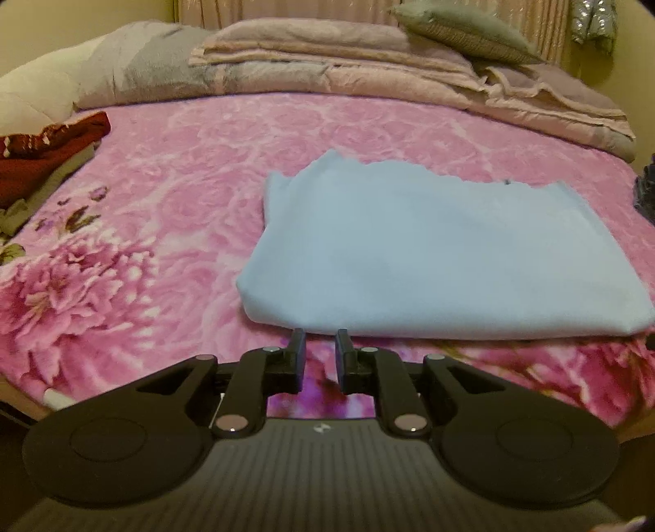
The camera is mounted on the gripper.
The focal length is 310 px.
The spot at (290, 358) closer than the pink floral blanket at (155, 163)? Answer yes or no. Yes.
